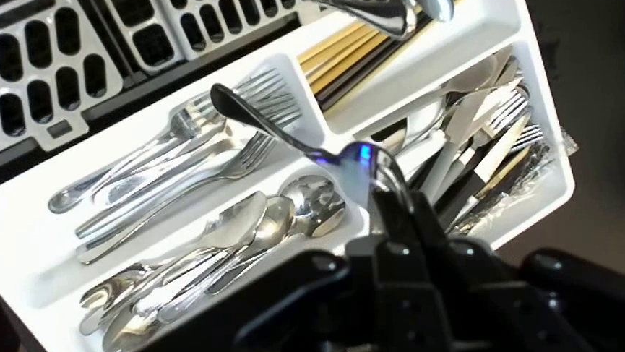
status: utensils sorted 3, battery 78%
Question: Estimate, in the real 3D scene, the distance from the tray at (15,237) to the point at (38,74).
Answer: 194 mm

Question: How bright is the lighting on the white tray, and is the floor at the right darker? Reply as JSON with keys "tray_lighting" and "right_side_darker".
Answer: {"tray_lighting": "bright", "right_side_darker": true}

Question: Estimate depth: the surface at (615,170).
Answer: 651 mm

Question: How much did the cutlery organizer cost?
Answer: I can't tell its price from the photo.

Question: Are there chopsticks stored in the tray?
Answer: Yes, there appear to be several chopsticks in one of its compartments.

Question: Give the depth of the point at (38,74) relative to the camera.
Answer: 275 mm

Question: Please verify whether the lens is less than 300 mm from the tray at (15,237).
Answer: no

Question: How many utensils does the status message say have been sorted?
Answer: The status message says 3 utensils have been sorted.

